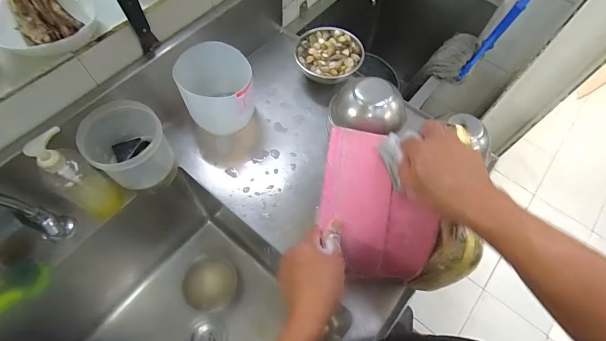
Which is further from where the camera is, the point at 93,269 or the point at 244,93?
the point at 93,269

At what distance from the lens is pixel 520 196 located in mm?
1765

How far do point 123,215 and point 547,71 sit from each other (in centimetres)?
139.9

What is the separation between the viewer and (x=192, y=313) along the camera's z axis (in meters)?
0.923

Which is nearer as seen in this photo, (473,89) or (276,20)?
(276,20)

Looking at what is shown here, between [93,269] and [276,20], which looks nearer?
[93,269]

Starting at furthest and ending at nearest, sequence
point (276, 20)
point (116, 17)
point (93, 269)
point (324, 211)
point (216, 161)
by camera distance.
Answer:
point (276, 20) > point (93, 269) > point (216, 161) > point (116, 17) > point (324, 211)

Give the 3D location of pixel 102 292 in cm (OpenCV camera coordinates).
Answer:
(-55.1, 33.8, 91.3)

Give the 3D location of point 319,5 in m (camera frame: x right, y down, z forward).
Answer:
(0.053, -0.528, 1.077)

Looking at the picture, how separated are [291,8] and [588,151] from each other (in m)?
1.864

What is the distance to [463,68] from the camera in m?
1.135

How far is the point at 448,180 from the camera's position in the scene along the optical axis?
0.387 m

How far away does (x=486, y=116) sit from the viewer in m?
1.401

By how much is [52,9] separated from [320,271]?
613 mm

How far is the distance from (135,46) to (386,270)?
0.632 meters

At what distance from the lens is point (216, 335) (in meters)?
0.912

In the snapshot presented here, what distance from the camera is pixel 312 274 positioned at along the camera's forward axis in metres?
0.415

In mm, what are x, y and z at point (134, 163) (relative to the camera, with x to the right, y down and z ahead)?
(-312, -13, 621)

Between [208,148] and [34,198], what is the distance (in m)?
0.348

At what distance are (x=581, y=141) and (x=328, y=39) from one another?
1810 millimetres

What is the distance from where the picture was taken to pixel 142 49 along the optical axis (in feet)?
2.212

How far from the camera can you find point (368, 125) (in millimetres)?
696

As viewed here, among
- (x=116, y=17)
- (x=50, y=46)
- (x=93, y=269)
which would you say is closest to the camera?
(x=50, y=46)
